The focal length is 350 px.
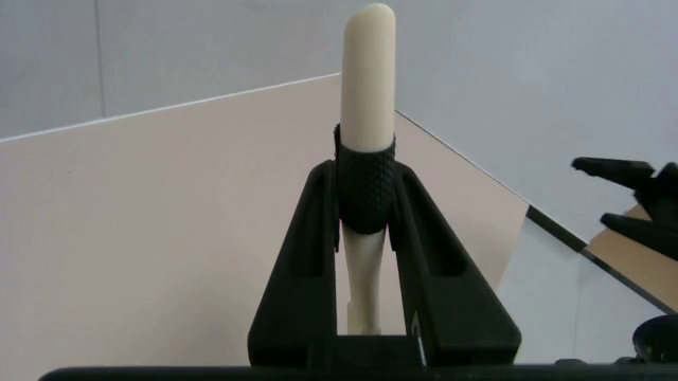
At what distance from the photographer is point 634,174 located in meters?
0.353

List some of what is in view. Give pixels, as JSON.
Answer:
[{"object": "knife", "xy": [369, 73]}]

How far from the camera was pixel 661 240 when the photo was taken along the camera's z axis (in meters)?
0.304
